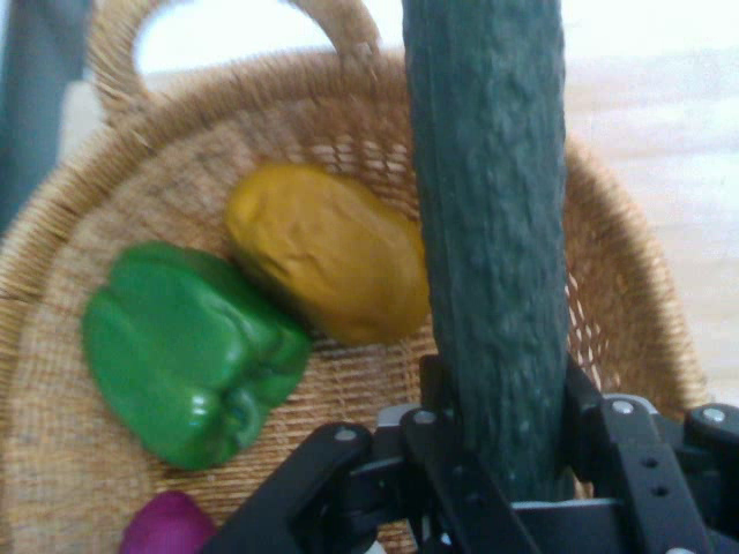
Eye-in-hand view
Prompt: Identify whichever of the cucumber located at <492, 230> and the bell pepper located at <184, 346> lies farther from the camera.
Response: The bell pepper.

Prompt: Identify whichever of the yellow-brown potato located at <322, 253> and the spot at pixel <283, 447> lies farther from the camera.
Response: The spot at pixel <283, 447>.

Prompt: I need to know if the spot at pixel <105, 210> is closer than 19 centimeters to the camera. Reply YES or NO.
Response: NO.

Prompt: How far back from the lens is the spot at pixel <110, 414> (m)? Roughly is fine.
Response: About 0.31 meters.

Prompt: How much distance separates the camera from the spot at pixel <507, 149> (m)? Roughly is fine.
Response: About 0.13 meters.

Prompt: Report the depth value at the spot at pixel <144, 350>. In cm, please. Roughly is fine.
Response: About 25 centimeters.

